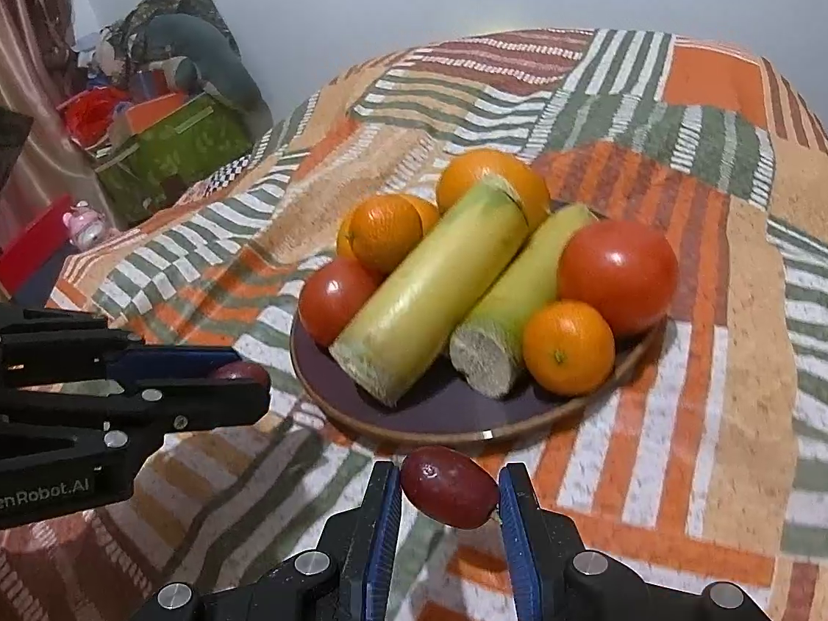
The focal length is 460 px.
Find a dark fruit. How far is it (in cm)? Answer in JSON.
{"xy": [443, 483], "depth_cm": 11.4}
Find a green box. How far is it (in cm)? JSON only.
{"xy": [145, 174], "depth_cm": 115.4}
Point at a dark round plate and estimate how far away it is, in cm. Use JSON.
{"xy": [440, 409], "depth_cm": 18.8}
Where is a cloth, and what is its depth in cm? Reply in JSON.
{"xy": [795, 450], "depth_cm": 13.0}
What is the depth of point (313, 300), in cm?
21.3
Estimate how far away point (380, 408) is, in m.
0.195
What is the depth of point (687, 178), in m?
0.291
